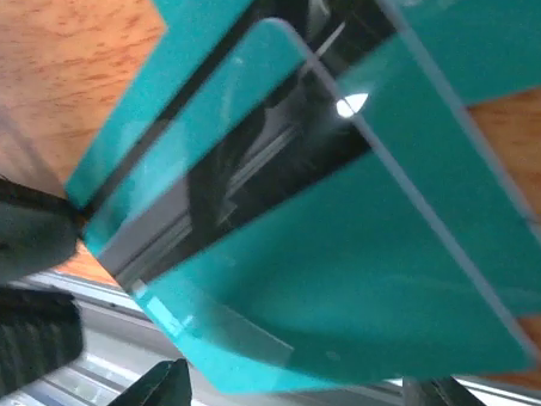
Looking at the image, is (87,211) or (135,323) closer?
(87,211)

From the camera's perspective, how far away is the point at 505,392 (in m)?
0.09

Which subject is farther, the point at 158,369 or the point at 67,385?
the point at 67,385

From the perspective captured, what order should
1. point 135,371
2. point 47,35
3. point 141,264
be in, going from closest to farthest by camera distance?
point 47,35, point 141,264, point 135,371

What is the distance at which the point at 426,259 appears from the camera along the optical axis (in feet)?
0.19

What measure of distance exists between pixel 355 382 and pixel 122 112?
6.2 centimetres

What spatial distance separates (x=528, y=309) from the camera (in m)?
0.06

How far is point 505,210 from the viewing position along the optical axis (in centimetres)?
5.0

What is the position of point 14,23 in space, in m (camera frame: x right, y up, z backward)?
(-0.043, 0.030, -0.082)

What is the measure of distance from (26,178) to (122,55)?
2.33 inches

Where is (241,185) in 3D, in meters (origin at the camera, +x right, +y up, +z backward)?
(-0.004, 0.003, -0.071)

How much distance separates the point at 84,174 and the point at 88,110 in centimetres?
1.8

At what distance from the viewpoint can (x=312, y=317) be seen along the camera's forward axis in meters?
0.08

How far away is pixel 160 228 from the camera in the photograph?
3.60 inches

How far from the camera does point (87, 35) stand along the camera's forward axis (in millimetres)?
73

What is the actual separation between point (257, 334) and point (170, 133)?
0.140 feet

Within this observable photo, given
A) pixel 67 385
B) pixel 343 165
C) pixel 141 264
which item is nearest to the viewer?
pixel 343 165

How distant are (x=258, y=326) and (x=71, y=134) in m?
0.05

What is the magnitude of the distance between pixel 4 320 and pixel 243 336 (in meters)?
0.04

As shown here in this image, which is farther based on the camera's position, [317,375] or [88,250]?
[88,250]

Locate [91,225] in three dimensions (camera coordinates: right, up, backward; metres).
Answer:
(-0.041, -0.005, -0.109)

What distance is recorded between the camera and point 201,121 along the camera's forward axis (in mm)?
69

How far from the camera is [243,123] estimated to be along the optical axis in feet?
0.21
